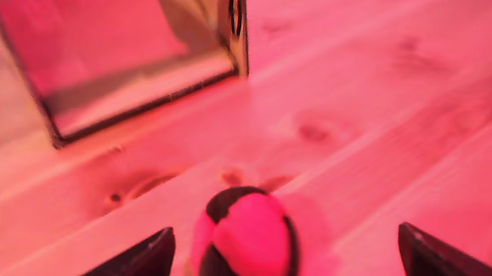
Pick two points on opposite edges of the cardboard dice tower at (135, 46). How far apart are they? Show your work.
Real size: about 15.5 cm
Endpoints: (5, 46), (246, 46)
Apparent size = 246 - 5 = 241 px
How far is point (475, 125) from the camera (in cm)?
28.1
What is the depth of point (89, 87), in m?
0.274
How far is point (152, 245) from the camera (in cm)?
11.3
